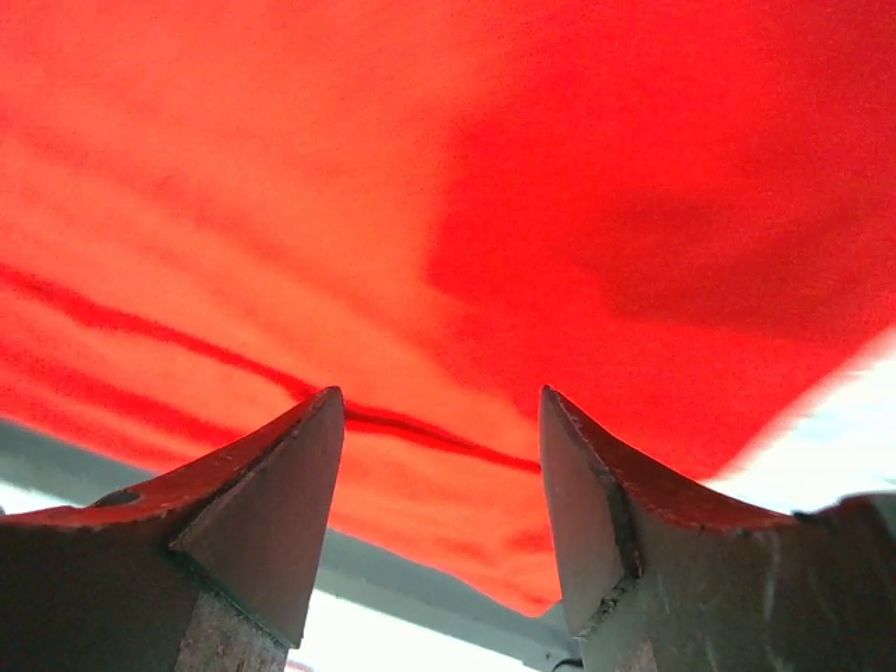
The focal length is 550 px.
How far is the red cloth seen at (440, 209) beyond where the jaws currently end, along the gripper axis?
around 0.05 meters

